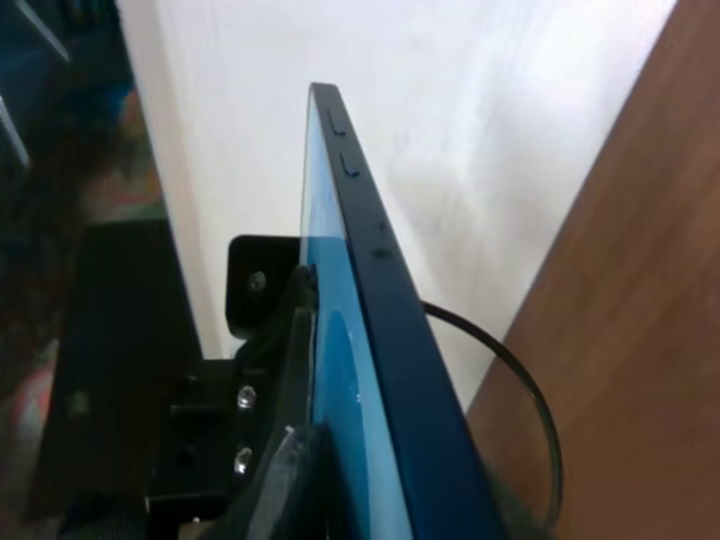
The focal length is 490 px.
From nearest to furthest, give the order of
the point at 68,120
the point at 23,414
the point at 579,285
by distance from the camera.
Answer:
the point at 579,285
the point at 23,414
the point at 68,120

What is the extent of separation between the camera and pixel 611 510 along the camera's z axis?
0.471m

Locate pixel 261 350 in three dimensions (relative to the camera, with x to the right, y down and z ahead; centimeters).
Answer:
(-3.2, 2.6, 16.1)

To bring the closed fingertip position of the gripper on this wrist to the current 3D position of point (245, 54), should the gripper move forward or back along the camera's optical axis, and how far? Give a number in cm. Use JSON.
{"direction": "forward", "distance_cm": 23.7}

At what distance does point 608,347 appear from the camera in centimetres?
45.5

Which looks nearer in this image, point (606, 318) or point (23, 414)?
point (606, 318)

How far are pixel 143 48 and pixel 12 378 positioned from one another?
2989 millimetres

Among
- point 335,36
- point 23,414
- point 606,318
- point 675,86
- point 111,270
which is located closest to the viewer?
point 335,36

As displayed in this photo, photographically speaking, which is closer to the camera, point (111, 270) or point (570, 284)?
point (570, 284)

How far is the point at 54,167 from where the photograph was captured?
2904mm

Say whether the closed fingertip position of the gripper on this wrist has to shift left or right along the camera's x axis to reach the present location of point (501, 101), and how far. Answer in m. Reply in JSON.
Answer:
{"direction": "right", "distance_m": 0.110}

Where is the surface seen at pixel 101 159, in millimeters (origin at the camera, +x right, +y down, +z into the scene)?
(-1537, -658, 2974)

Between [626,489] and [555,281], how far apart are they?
21.6cm

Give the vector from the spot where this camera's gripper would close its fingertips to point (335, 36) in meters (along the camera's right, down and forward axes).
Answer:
(-0.022, -0.194, 0.237)

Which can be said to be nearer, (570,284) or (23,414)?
(570,284)

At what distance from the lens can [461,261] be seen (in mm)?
524

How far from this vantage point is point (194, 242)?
44.1cm

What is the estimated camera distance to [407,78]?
0.360m

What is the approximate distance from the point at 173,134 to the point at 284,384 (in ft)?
0.975

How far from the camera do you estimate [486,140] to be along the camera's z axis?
0.413 m

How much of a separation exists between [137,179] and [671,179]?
3101 millimetres

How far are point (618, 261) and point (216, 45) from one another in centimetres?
37.6

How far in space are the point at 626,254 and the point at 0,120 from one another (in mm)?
3270

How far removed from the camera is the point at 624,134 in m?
0.410

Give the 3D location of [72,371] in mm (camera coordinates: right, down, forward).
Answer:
(-678, 240, 1186)

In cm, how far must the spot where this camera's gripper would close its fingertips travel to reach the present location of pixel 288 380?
3.7

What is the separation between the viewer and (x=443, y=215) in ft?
1.534
